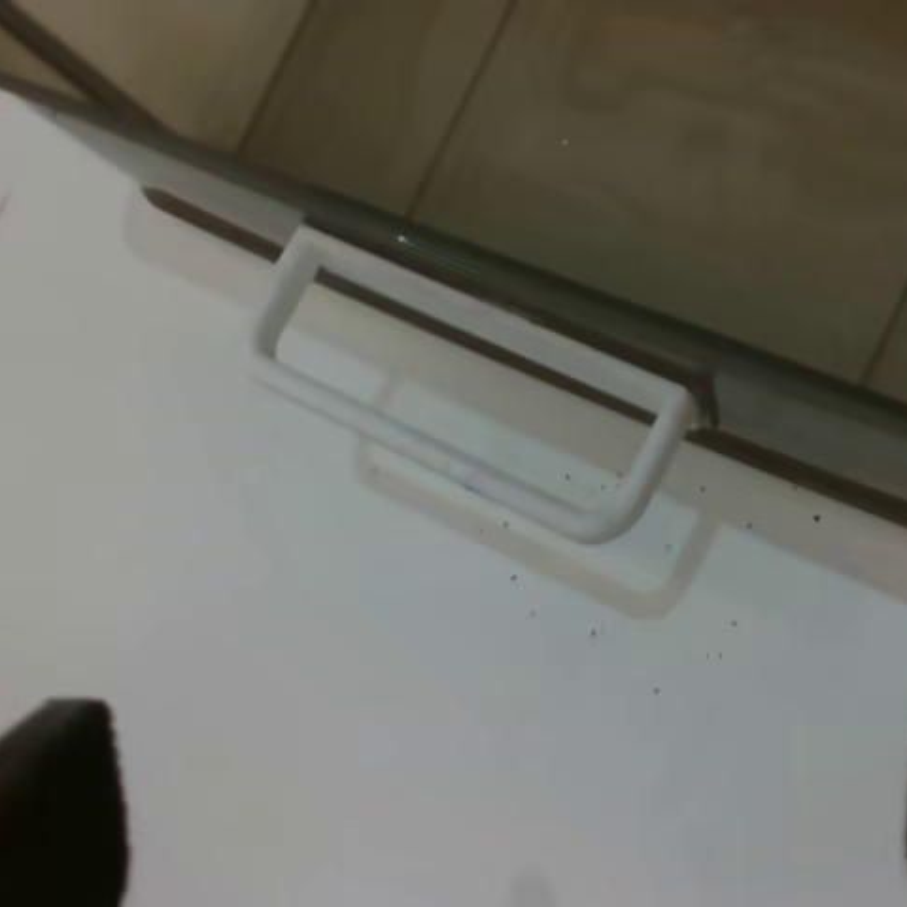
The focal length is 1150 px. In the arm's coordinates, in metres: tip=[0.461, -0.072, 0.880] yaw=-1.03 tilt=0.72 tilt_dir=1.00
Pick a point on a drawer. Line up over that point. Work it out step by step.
Drawer: at (726, 171)
Where the gripper would land: (729, 739)
Error right in the picture ~ 0.007 m
Error up in the picture ~ 0.147 m
Picture right, in the arm's axes = (cos(yaw), sin(yaw)) = (cos(-1.03), sin(-1.03)) = (0.515, -0.857)
Picture up, in the arm's axes = (-sin(yaw), cos(yaw)) = (0.857, 0.515)
Move = error right * picture right + error up * picture up = 0.007 * (0.515, -0.857) + 0.147 * (0.857, 0.515) = (0.130, 0.070) m
Goal = tip + move = (0.461, -0.072) + (0.130, 0.070) = (0.591, -0.002) m
Length of the move = sqrt(0.130**2 + 0.070**2) = 0.148 m
Already lined up (within 0.02 m)? 0.148 >= 0.02, so no
